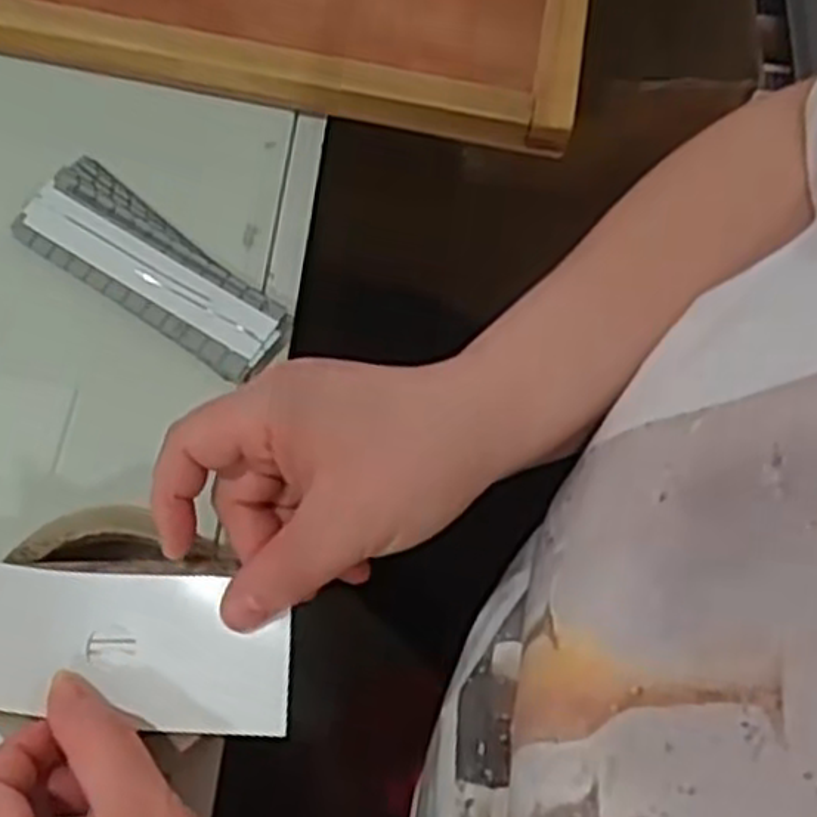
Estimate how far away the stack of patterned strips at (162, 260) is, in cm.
46.4
